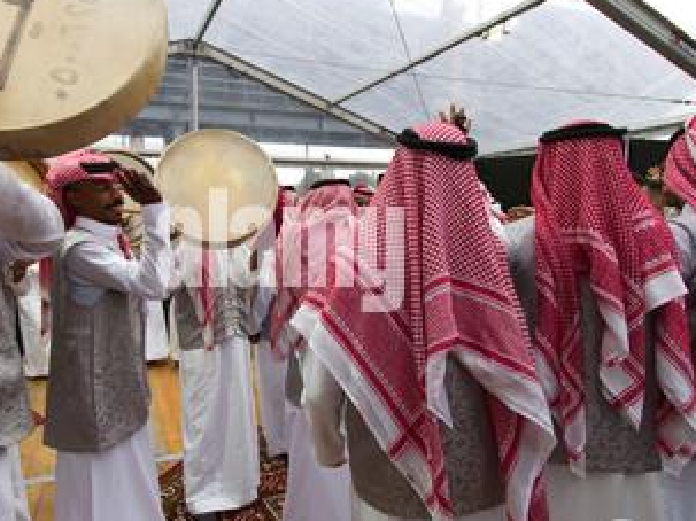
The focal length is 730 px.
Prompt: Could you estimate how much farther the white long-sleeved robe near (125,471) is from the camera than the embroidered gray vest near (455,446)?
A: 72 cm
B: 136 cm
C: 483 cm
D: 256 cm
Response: A

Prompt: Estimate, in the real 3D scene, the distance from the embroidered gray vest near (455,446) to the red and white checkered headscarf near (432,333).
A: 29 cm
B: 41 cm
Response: A

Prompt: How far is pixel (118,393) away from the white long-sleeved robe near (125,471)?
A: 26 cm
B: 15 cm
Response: A

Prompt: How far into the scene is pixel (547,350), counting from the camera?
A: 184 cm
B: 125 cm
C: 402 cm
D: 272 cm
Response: A

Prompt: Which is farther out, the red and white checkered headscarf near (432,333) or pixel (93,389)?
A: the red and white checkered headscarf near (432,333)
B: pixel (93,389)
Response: B

